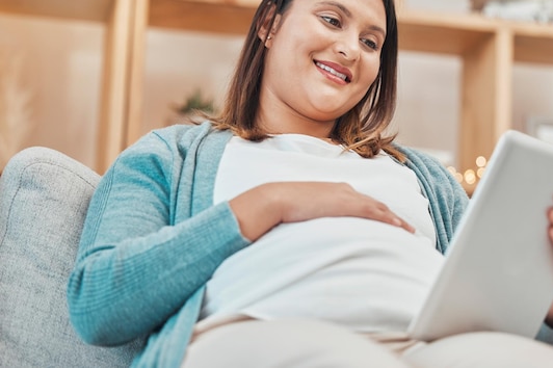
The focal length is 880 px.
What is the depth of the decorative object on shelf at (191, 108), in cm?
240.4
